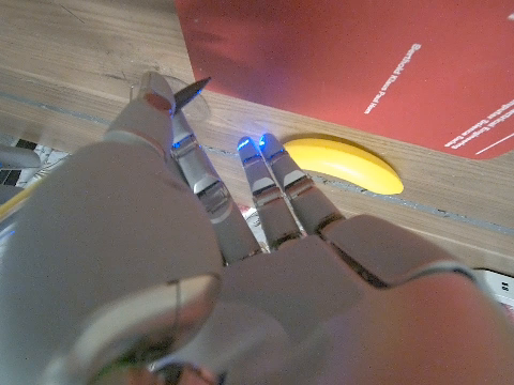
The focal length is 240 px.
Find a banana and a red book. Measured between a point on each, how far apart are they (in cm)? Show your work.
Banana: pixel (345, 164), depth: about 26.4 cm
Red book: pixel (389, 64), depth: about 13.7 cm
Offset across the image: about 4.6 cm
Depth offset = 26.4 - 13.7 = 12.7 cm
Straight-line distance = sqrt(offset across the image^2 + depth offset^2) = sqrt(4.6^2 + 12.7^2) = 13.5 cm
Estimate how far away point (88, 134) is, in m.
0.492
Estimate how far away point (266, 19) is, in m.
0.135
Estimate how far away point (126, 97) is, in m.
0.321
